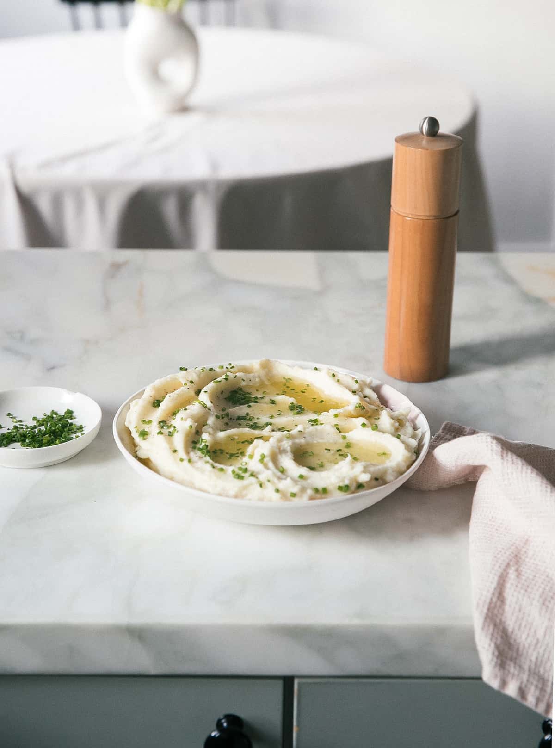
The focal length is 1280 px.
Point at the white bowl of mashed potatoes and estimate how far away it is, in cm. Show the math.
Location: (273, 440)
Edge pixels: (114, 433), (428, 447)
Size in pixels = sqrt((428 - 114)^2 + (447 - 433)^2) = 314 px
Physical size ≈ 23.6 cm
Depth = focal length * physical size / size in pixels = 1280 * 23.6 / 314 = 96.2 cm
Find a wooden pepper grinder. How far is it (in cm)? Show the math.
Location: (422, 251)
Edge pixels: (415, 379), (431, 117)
Size in pixels = sqrt((431 - 415)^2 + (379 - 117)^2) = 262 px
Physical size ≈ 22.9 cm
Depth = focal length * physical size / size in pixels = 1280 * 22.9 / 262 = 111.9 cm
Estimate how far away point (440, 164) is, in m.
1.060
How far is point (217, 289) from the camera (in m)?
1.363
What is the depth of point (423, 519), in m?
0.952
